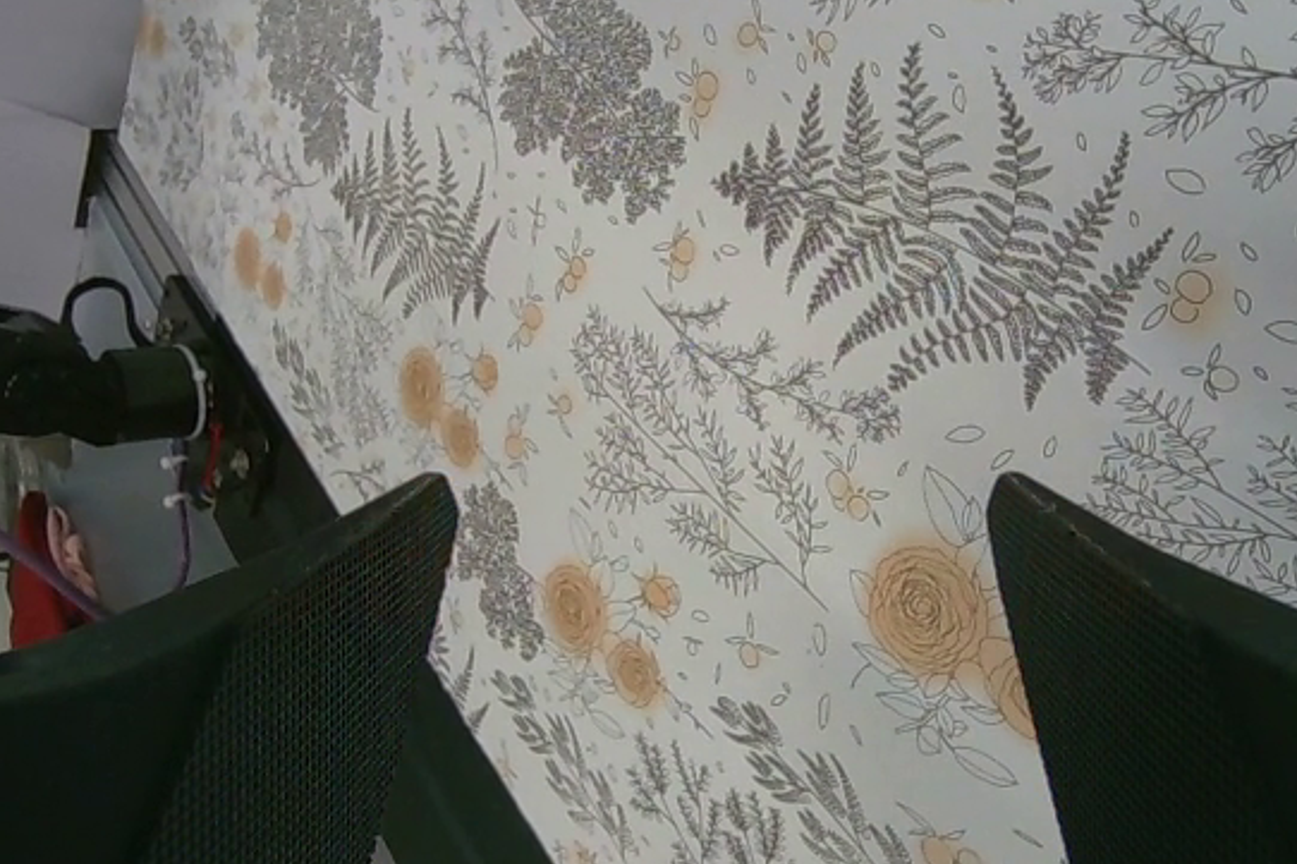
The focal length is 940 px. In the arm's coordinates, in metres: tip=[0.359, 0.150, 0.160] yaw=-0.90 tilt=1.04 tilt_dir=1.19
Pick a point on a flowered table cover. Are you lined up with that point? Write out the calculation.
Flowered table cover: pixel (714, 171)
Spot straight below the gripper: (1065, 431)
Error right in the image ≈ -0.127 m
Error up in the image ≈ 0.086 m
Image right, in the arm's axes = (cos(yaw), sin(yaw)) = (cos(-0.90), sin(-0.90)) = (0.622, -0.783)
Image up, in the arm's axes = (-sin(yaw), cos(yaw)) = (0.783, 0.622)
Move = error right × image right + error up × image up = -0.127 × (0.622, -0.783) + 0.086 × (0.783, 0.622) = (-0.012, 0.153) m
Goal = tip + move = (0.359, 0.150) + (-0.012, 0.153) = (0.347, 0.303) m
Length of the move = √((-0.012)² + 0.153²) = 0.153 m
Lined up (within 0.02 m)? 0.153 ≥ 0.02, so no
